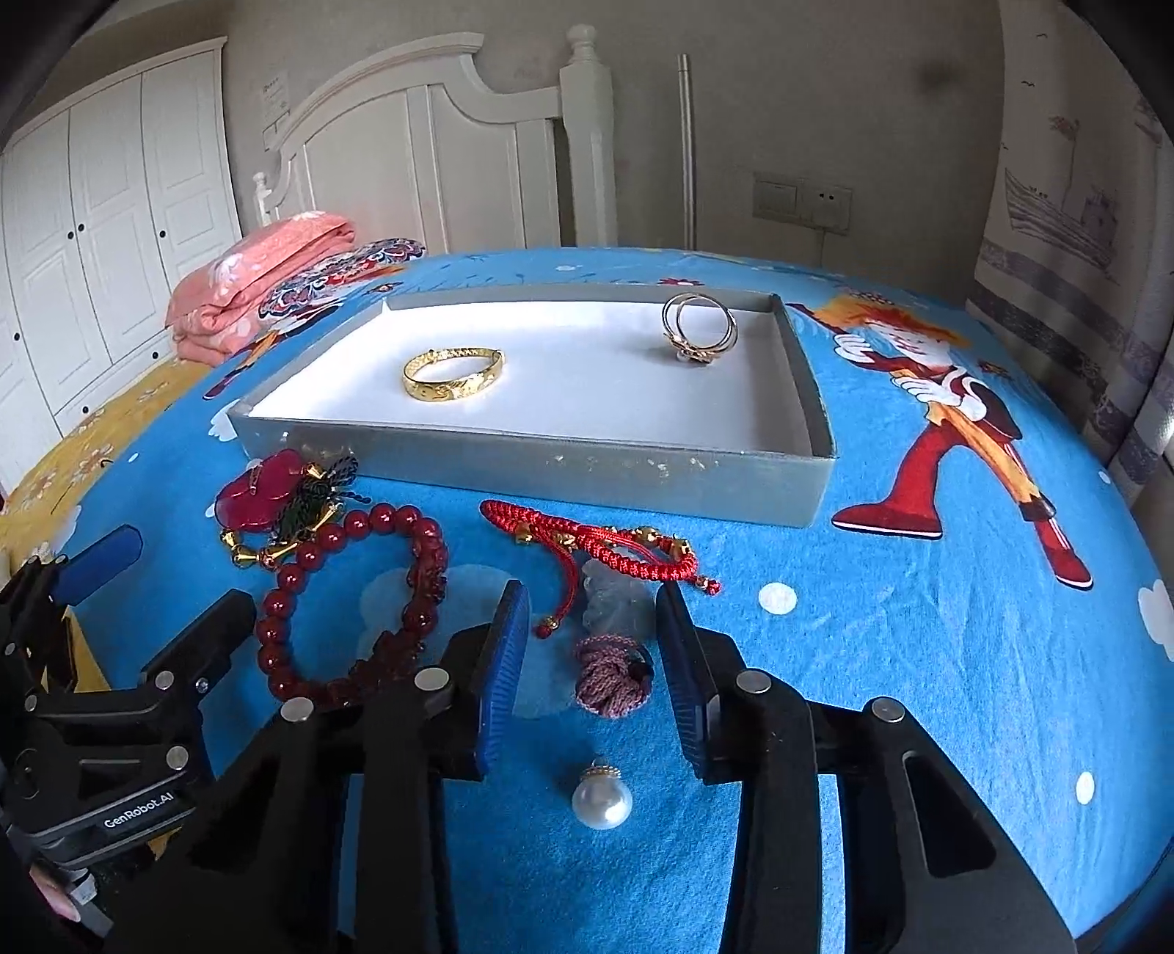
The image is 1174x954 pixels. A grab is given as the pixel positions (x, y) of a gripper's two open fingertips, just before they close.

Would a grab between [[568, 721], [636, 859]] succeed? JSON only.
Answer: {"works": false, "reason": "slips"}

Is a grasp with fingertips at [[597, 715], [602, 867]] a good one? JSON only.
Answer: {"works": false, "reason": "slips"}

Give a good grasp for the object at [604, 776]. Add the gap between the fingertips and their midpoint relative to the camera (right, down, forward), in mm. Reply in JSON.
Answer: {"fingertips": [[529, 812], [671, 776]], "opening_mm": 36, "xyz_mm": [3, 75, 90]}

